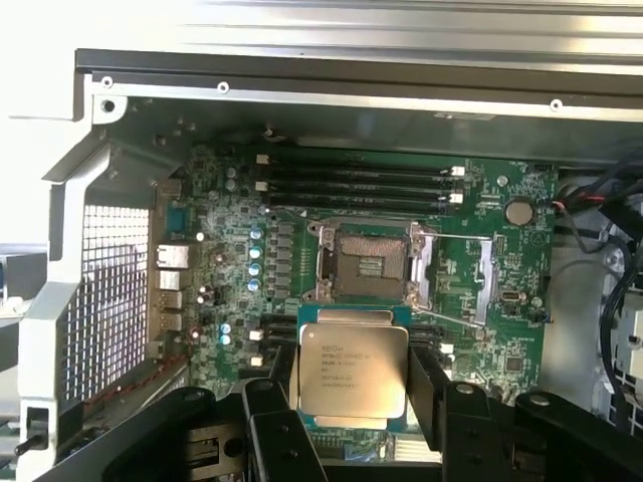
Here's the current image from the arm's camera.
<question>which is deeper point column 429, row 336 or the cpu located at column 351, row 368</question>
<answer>My answer is point column 429, row 336.</answer>
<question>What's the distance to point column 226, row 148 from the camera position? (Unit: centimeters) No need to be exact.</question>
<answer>I'd estimate 32 centimeters.</answer>
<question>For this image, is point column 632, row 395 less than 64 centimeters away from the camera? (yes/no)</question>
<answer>Yes.</answer>
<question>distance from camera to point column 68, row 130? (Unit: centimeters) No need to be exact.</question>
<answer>Looks like 17 centimeters.</answer>
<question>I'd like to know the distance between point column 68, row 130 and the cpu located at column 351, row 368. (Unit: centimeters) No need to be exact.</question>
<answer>About 16 centimeters apart.</answer>
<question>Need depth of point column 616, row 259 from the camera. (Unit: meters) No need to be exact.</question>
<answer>Around 0.32 meters.</answer>
